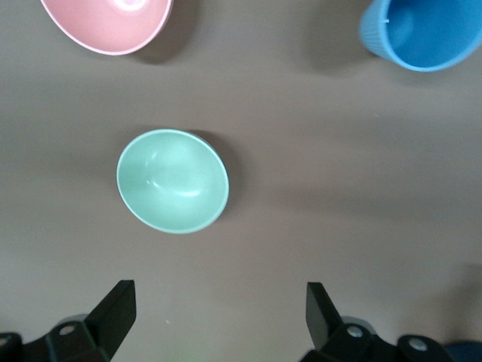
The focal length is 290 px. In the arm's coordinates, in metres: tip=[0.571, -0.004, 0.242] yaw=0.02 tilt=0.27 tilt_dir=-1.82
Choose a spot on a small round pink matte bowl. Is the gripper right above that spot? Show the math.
Small round pink matte bowl: pixel (108, 26)
Spot straight below the gripper: (246, 159)
Error right in the image ≈ -0.150 m
Error up in the image ≈ 0.158 m
Image right, in the arm's axes = (cos(yaw), sin(yaw)) = (cos(0.02), sin(0.02)) = (1.000, 0.020)
Image up, in the arm's axes = (-sin(yaw), cos(yaw)) = (-0.020, 1.000)
Move = error right × image right + error up × image up = -0.150 × (1.000, 0.020) + 0.158 × (-0.020, 1.000) = (-0.153, 0.155) m
Goal = tip + move = (0.571, -0.004) + (-0.153, 0.155) = (0.418, 0.151) m
Length of the move = √((-0.153)² + 0.155²) = 0.218 m
Lined up (within 0.02 m)? 0.218 ≥ 0.02, so no
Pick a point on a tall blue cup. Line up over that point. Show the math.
Tall blue cup: pixel (425, 35)
Spot straight below the gripper: (246, 159)
Error right in the image ≈ 0.183 m
Error up in the image ≈ 0.143 m
Image right, in the arm's axes = (cos(yaw), sin(yaw)) = (cos(0.02), sin(0.02)) = (1.000, 0.020)
Image up, in the arm's axes = (-sin(yaw), cos(yaw)) = (-0.020, 1.000)
Move = error right × image right + error up × image up = 0.183 × (1.000, 0.020) + 0.143 × (-0.020, 1.000) = (0.180, 0.147) m
Goal = tip + move = (0.571, -0.004) + (0.180, 0.147) = (0.751, 0.143) m
Length of the move = √(0.180² + 0.147²) = 0.232 m
Lined up already (within 0.02 m)? 0.232 ≥ 0.02, so no
